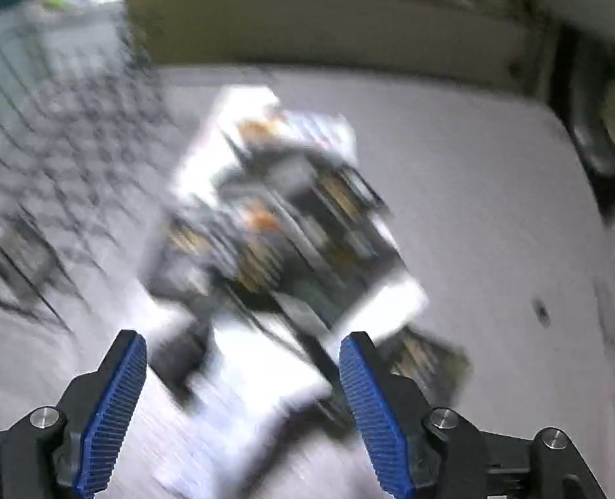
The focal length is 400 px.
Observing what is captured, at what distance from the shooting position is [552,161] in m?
0.359

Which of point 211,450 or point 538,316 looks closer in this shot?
point 211,450

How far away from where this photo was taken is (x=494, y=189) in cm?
33.6

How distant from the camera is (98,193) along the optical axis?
32.8cm

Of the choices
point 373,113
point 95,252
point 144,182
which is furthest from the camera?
point 373,113

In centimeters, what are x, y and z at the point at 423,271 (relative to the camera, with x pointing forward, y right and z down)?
(29.1, 8.7, 1.7)

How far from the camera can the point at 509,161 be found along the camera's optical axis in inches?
13.99

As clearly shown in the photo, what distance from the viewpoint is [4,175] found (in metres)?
0.344

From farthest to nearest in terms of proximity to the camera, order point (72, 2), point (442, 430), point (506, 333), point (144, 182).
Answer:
point (72, 2), point (144, 182), point (506, 333), point (442, 430)

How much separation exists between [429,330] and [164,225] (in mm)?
205

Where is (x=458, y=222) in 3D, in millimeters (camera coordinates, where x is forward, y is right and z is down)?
(315, 125, -21)

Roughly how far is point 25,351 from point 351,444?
0.243 meters

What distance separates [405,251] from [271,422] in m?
0.170

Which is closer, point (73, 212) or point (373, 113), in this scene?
point (73, 212)

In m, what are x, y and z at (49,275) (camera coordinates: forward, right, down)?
(0.278, -0.207, 0.023)

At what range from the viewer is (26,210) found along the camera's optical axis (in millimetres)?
314

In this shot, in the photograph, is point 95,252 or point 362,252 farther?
point 95,252

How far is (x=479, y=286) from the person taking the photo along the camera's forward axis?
0.935 feet

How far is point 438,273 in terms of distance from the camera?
291mm

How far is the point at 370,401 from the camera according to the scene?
0.301 feet

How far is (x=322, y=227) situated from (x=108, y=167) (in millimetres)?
231

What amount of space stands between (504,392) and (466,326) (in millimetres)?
55

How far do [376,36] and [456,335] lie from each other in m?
0.814
